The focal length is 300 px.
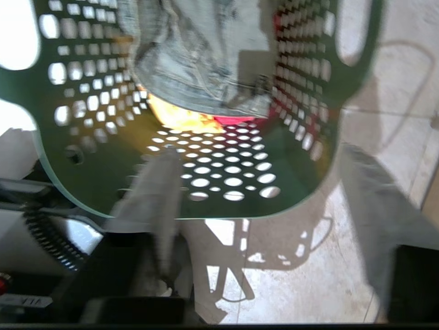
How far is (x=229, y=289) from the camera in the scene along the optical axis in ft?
2.291

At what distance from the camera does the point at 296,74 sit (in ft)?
1.131

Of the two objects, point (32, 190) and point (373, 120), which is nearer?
point (32, 190)

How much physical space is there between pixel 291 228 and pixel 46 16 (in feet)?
1.830

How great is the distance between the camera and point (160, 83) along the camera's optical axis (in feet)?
1.480

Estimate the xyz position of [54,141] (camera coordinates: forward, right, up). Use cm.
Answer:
(28.9, -15.6, 2.2)

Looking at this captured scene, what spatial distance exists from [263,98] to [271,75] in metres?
0.036

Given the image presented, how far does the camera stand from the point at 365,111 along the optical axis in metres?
0.563

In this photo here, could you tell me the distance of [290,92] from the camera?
0.367 m

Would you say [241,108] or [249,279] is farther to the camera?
[249,279]

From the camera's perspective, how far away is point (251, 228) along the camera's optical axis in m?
0.646

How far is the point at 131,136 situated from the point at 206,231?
0.998ft

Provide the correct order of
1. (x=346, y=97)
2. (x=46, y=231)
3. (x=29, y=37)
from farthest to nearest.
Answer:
(x=29, y=37) > (x=46, y=231) > (x=346, y=97)

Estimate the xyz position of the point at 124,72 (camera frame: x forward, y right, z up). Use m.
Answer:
(0.422, -0.133, 0.128)

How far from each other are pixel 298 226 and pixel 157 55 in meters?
0.445

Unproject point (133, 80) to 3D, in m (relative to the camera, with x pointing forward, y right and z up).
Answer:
(0.441, -0.124, 0.124)

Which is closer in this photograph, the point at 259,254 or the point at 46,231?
the point at 46,231

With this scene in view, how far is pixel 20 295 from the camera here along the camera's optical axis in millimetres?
409

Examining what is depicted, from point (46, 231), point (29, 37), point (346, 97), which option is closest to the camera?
point (346, 97)

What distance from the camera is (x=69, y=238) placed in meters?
0.375

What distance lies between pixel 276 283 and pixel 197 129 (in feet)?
1.409

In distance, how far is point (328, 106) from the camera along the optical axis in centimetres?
26.7

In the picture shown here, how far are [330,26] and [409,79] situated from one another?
390 millimetres
